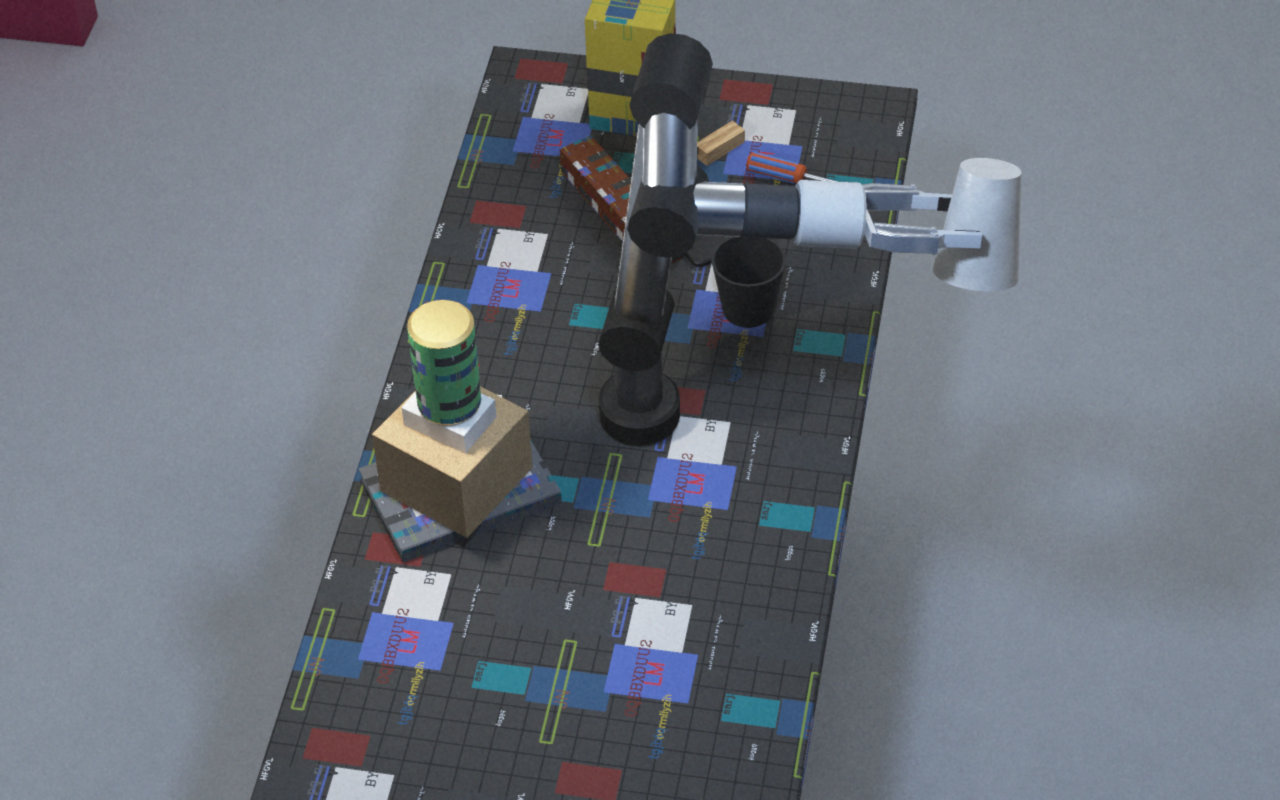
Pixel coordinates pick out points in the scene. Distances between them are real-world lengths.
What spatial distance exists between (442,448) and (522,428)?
0.091 metres

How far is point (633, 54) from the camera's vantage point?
3251 millimetres

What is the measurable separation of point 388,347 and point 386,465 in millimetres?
1078

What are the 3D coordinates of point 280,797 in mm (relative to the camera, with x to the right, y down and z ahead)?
(-349, 386, 2729)

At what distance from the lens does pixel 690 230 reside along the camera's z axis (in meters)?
2.663

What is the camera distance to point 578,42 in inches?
173.59

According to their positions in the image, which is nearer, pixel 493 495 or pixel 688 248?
pixel 688 248

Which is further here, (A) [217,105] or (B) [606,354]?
(A) [217,105]

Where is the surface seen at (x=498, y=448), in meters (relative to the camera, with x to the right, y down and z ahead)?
(-0.145, 0.050, 2.887)

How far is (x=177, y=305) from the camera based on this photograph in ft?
13.273

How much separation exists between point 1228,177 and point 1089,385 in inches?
18.96

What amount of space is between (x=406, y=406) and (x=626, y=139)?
606mm

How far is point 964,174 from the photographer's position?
269.5 centimetres

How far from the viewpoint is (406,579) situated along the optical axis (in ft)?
9.533

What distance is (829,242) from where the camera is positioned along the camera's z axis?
269.9 cm

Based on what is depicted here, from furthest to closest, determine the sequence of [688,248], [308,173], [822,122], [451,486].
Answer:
[308,173], [822,122], [451,486], [688,248]

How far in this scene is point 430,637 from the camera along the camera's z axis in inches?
112.39
